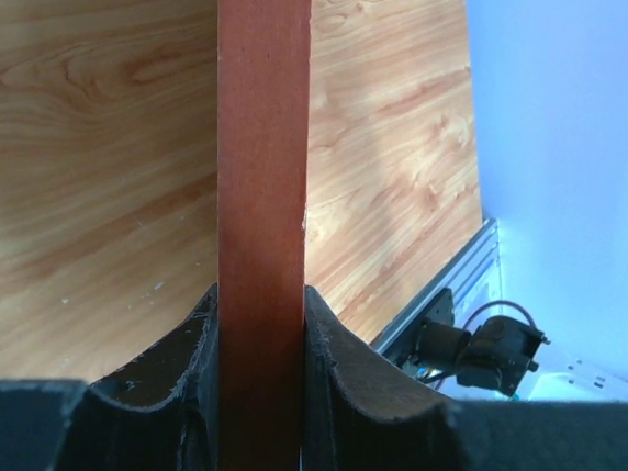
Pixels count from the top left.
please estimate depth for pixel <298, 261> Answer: 0.106 m
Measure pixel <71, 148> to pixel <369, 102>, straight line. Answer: 0.338 m
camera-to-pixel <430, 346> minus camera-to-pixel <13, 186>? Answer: 0.385 m
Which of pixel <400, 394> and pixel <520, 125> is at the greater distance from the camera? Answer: pixel <520, 125>
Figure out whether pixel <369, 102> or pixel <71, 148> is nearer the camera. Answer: pixel <71, 148>
